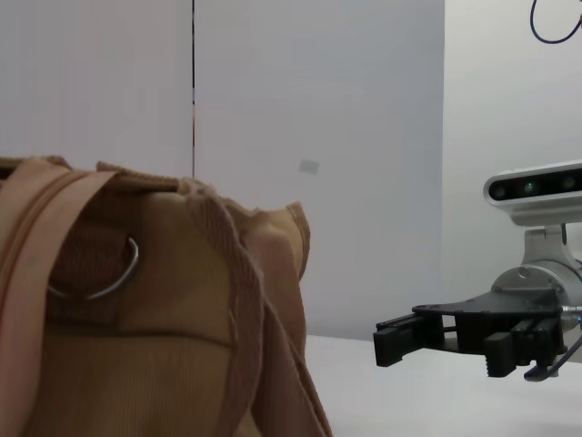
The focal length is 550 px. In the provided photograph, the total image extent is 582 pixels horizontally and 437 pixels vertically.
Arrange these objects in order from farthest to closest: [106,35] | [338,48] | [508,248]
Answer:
[508,248] → [338,48] → [106,35]

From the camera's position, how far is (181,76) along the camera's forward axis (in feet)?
3.108

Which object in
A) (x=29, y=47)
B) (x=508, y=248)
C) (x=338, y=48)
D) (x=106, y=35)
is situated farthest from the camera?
(x=508, y=248)

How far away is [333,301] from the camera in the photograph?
3.075 feet

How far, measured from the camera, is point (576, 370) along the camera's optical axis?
713 millimetres

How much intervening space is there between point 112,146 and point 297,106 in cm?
32.5

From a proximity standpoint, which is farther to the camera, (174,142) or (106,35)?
(174,142)

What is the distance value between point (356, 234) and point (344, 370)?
0.857 feet

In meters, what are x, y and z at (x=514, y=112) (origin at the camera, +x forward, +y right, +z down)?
(1.687, 0.692, -0.328)

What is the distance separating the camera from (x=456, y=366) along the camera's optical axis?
2.412ft

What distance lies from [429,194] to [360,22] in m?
0.298

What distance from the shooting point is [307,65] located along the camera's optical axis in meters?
0.922

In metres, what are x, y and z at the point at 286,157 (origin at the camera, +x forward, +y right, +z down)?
(0.945, 0.003, -0.109)

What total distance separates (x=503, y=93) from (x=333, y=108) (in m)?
0.984

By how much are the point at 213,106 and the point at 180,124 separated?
0.233 feet

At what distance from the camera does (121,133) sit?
774 mm

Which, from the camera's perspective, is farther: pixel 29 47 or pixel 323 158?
pixel 323 158

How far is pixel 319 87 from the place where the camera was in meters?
0.921

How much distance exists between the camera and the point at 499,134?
1.698m

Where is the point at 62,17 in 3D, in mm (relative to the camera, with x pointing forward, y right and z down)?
(656, -261, -238)

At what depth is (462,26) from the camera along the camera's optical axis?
5.599ft

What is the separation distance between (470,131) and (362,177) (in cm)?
94.0
